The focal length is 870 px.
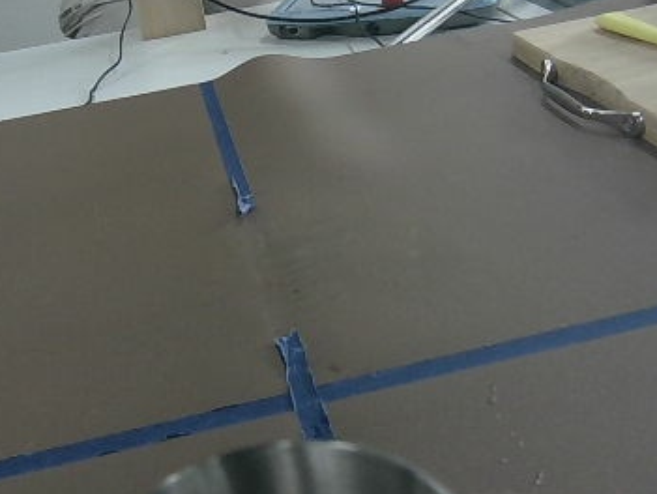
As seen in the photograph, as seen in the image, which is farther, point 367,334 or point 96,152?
point 96,152

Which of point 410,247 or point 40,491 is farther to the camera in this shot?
point 410,247

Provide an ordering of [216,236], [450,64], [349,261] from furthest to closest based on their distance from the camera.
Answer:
1. [450,64]
2. [216,236]
3. [349,261]

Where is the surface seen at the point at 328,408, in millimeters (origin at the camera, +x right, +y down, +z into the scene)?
(0, 56, 306)

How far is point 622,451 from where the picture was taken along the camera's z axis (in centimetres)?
27.2

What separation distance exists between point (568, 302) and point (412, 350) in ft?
0.215

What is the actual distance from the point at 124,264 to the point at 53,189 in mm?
122

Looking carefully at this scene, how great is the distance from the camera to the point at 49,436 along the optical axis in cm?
31.0

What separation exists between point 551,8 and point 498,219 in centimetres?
76.7

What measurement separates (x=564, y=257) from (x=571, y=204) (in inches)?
1.94

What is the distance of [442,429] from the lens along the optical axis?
29.0cm

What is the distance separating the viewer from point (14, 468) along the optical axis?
29.9cm

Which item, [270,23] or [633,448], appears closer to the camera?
[633,448]

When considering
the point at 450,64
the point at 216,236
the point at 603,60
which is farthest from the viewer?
the point at 450,64

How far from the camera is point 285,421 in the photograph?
0.303 m

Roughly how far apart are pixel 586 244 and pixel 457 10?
702mm

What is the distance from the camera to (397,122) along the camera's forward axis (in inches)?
21.01

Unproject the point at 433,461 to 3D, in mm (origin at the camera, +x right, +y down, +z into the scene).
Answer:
(33, 67, 278)

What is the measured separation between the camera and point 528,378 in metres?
0.307

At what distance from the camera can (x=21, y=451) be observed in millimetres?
305

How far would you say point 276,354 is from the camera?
338 mm

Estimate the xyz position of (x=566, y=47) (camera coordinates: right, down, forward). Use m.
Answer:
(0.154, -0.130, 0.566)

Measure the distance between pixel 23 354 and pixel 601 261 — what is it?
0.242m
